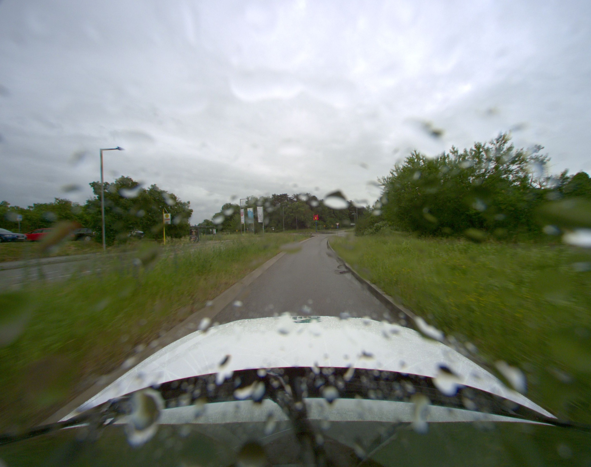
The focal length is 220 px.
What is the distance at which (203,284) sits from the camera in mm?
5308

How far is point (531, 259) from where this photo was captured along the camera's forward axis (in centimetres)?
461

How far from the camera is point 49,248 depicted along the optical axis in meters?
14.8

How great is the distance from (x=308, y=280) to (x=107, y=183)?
23.9 metres

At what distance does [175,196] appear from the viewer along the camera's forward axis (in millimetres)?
27791

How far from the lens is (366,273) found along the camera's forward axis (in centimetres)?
712

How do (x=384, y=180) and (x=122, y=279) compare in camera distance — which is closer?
(x=122, y=279)

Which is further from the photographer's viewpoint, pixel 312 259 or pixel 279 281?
pixel 312 259

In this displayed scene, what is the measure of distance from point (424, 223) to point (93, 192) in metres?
29.0

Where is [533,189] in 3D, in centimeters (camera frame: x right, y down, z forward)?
(1123, -202, 1062)

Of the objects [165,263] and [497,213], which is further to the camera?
[497,213]

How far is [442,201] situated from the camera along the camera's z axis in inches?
513

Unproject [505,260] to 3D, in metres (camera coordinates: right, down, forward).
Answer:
(4.51, 0.62, 4.85)

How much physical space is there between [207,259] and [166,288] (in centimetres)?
148

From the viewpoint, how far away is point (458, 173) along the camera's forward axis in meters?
11.8

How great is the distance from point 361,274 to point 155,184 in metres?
27.6

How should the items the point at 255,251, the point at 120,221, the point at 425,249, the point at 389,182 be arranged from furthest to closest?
the point at 120,221, the point at 389,182, the point at 255,251, the point at 425,249

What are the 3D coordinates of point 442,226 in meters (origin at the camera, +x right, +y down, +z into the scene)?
(10.81, -0.41, 16.75)

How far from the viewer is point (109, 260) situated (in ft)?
17.3

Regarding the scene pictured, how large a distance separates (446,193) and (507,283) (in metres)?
9.27

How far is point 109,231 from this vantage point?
63.1 ft

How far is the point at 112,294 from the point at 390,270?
6.40 metres

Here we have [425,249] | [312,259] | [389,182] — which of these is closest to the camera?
[425,249]
